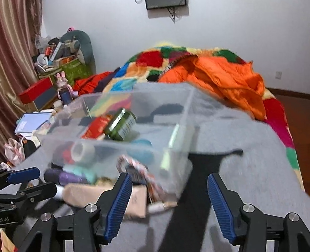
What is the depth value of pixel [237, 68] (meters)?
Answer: Somewhere near 0.624 meters.
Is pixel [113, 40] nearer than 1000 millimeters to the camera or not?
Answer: no
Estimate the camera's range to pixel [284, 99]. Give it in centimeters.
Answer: About 147.2 centimeters.
